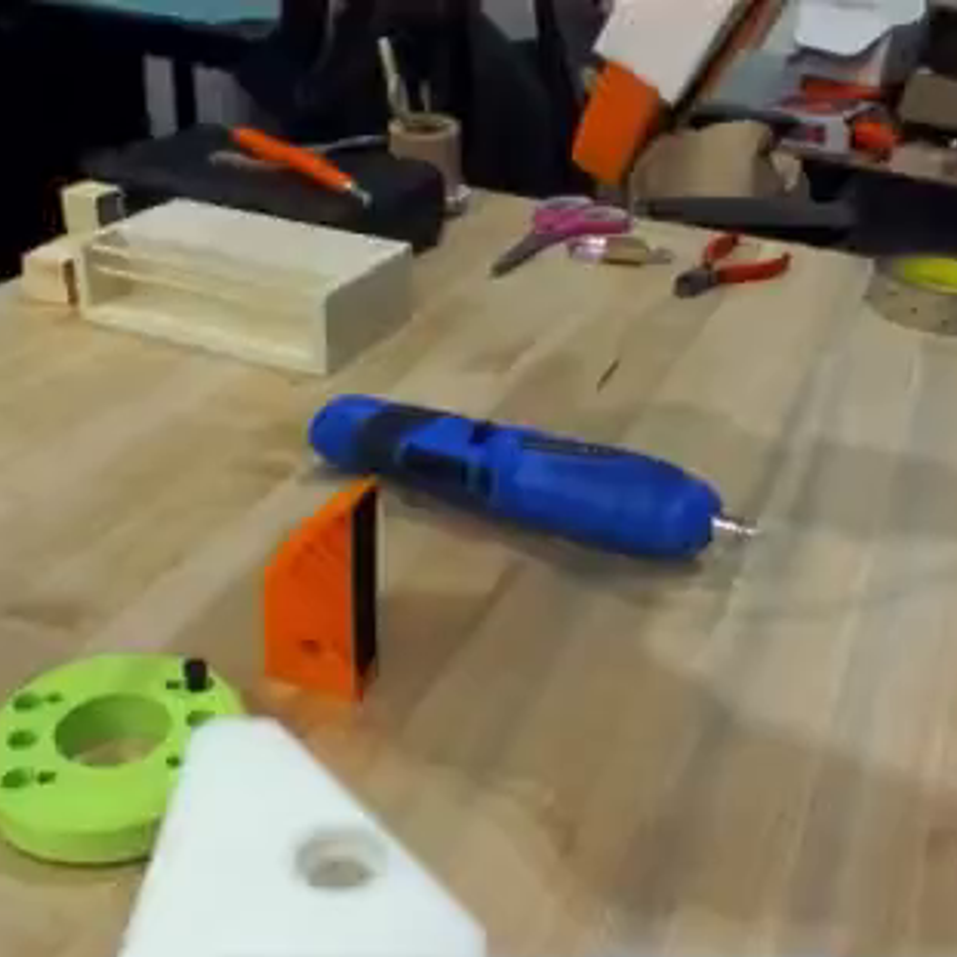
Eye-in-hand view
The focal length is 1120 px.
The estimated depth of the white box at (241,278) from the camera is 0.680 m.
